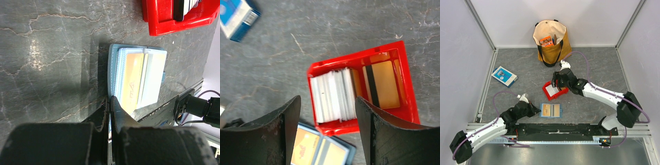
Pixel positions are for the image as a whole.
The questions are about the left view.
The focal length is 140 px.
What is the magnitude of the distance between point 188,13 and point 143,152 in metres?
0.185

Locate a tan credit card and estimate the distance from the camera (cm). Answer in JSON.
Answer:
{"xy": [132, 82], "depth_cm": 17.9}

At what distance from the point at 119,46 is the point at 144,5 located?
0.074 m

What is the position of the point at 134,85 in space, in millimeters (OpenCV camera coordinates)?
(31, 4, 185)

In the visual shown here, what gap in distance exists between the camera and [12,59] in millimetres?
92

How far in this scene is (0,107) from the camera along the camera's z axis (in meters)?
0.094

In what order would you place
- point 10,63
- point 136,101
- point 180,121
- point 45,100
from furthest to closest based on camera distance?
point 180,121, point 136,101, point 45,100, point 10,63

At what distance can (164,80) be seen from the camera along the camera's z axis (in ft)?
1.000

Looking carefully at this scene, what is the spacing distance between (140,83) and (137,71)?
2.2 centimetres

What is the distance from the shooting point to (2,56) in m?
0.088

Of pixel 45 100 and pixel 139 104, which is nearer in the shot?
pixel 45 100

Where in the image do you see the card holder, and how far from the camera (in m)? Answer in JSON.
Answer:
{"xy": [112, 65], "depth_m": 0.148}

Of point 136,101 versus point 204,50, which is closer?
point 136,101

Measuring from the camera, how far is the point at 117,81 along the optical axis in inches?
6.09

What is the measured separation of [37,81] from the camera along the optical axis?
10.8cm

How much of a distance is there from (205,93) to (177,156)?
829mm

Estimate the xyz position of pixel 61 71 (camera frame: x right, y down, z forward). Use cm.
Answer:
(-4.5, -1.0, 12.1)

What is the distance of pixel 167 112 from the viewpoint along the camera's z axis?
38.0cm

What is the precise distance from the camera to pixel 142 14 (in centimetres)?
18.3
